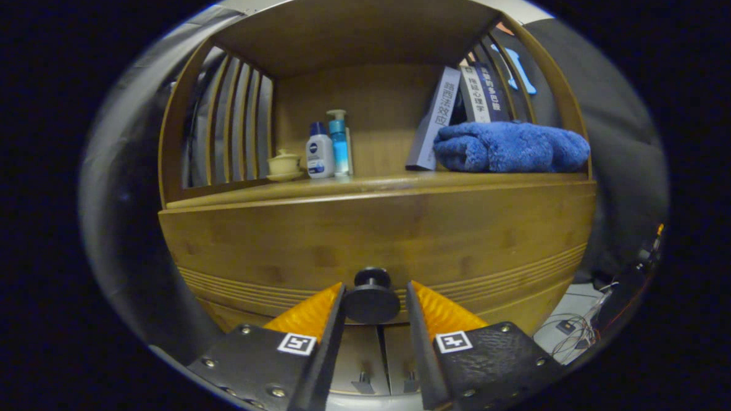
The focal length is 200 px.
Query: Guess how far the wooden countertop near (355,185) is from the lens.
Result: Maybe 14 centimetres.
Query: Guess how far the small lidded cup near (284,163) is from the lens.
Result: Maybe 40 centimetres.
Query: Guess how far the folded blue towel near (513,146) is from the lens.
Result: Maybe 13 centimetres.
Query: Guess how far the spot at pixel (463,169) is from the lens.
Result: Maybe 19 centimetres.
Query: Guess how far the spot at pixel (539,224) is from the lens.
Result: Maybe 13 centimetres.
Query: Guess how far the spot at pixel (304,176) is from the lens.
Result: Maybe 46 centimetres.
